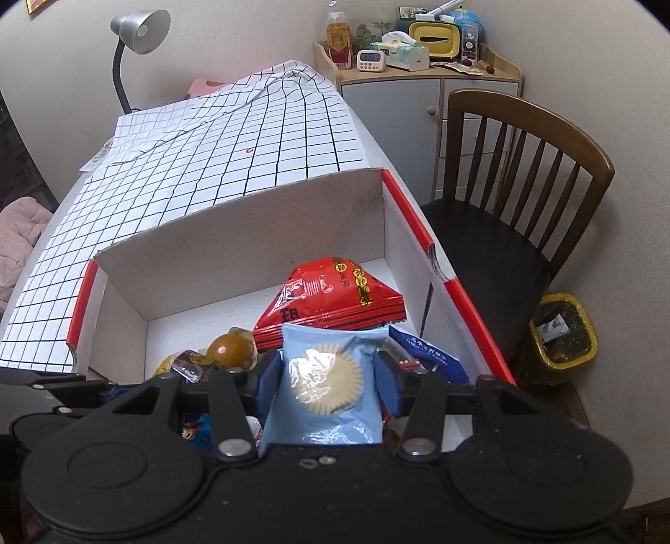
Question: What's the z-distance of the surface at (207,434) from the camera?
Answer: I'd estimate 19.2 cm.

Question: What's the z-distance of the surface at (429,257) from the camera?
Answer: I'd estimate 18.6 cm.

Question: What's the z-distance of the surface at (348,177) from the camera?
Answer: I'd estimate 24.2 cm.

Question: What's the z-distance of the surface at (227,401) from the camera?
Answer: I'd estimate 7.7 cm.

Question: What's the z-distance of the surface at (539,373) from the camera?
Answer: I'd estimate 68.9 cm.

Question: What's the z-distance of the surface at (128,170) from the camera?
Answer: I'd estimate 58.7 cm.

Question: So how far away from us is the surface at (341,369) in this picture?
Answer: Close to 13.1 cm.

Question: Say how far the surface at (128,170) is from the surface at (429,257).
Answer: It comes to 71.6 cm.

